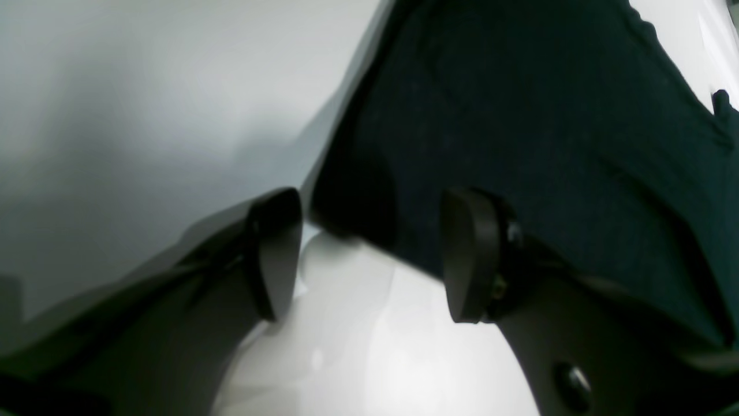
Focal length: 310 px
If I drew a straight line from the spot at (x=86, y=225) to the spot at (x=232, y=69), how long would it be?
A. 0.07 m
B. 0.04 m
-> A
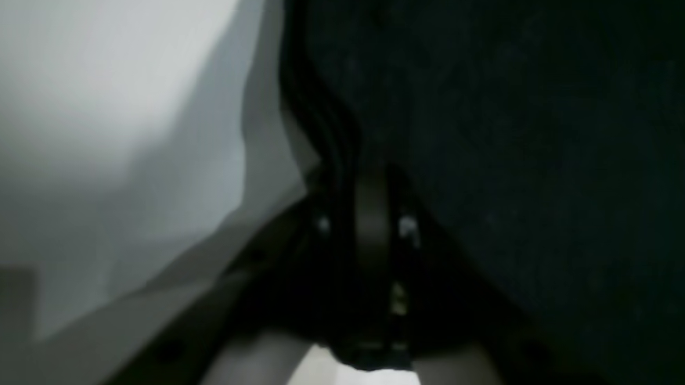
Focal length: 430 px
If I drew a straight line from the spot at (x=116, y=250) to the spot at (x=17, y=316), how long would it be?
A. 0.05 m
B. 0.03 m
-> B
